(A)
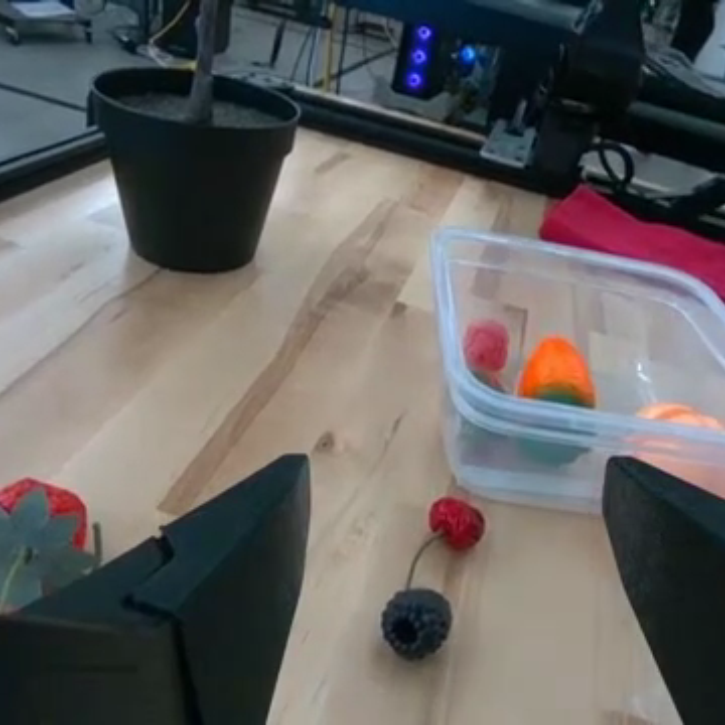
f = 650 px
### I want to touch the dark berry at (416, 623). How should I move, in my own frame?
Left 0.5 cm, down 10.3 cm and forward 8.4 cm.

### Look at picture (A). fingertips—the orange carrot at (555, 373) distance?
Around 24.2 cm.

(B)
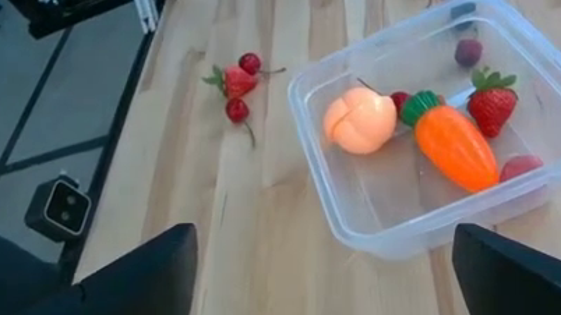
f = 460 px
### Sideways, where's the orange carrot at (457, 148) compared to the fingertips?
Right 9.6 cm.

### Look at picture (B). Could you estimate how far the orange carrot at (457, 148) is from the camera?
Around 30.1 cm.

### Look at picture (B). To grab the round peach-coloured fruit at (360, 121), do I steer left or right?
Right.

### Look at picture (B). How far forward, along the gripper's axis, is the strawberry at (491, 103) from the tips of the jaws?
Around 21.7 cm.

